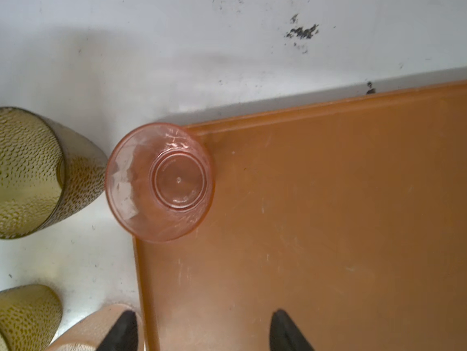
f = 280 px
**Question:** find the forward offset of the orange-brown tray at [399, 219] from the fingertips along the approach axis
A. 111.8 centimetres
B. 13.2 centimetres
C. 26.9 centimetres
D. 54.8 centimetres
**Answer:** B

**Question:** My fingers vs the orange-brown tray: how far apart, left to right?
A. right by 17.3 centimetres
B. left by 17.3 centimetres
**Answer:** A

